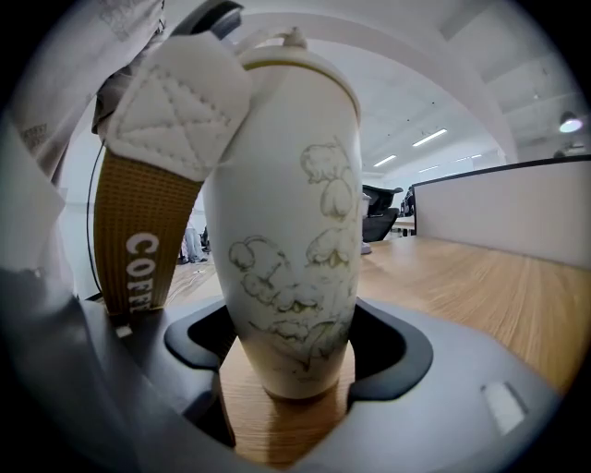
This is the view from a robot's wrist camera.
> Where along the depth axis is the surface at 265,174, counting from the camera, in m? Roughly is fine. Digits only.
0.05
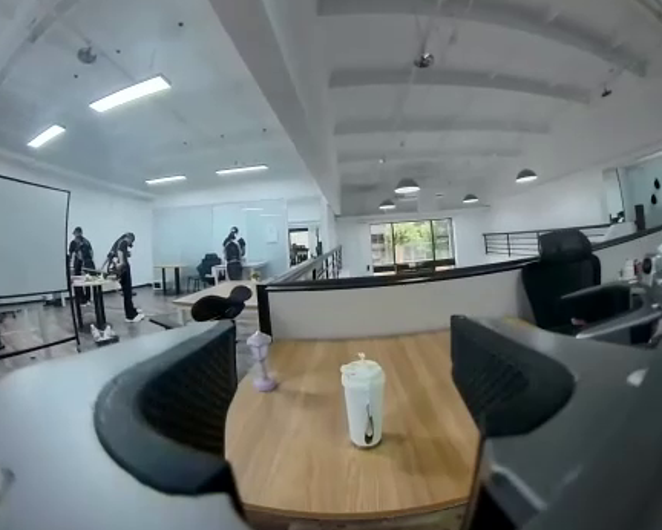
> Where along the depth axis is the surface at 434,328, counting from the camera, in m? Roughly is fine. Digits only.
1.07
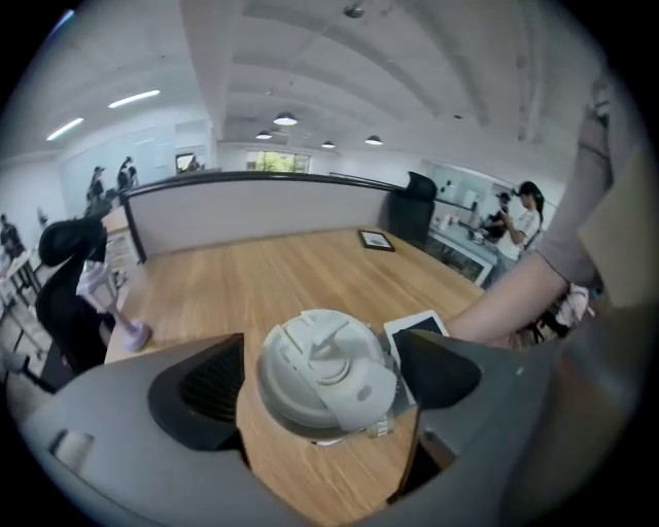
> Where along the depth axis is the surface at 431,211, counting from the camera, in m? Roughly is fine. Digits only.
1.06
